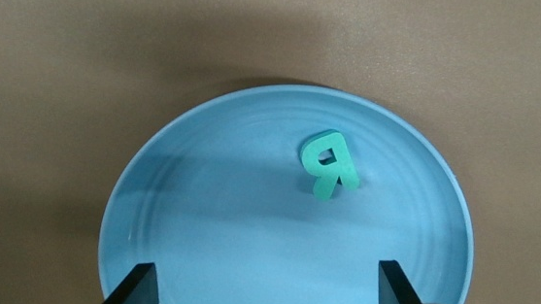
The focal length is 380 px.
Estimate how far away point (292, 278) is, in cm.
22.0
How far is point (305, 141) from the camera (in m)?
0.202
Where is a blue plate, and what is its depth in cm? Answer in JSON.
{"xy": [268, 266], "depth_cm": 21.8}
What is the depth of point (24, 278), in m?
0.220
